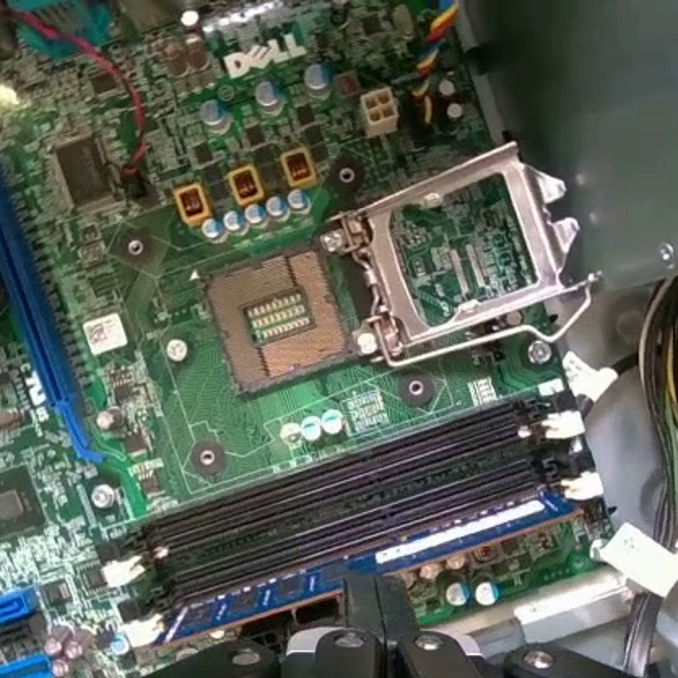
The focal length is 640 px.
**Question:** To get to the motherboard seen at column 182, row 329 in this view, which way must the small white sticker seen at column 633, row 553 slide, left or right? Return JSON.
**Answer:** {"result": "left"}

**Question:** Up or down in the image: which way must the motherboard seen at column 182, row 329 move to reach the small white sticker? Return JSON.
**Answer:** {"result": "down"}

**Question:** Is the small white sticker too wide to fit in a gripper that opens to 3 centimetres? Return JSON.
**Answer:** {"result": false}

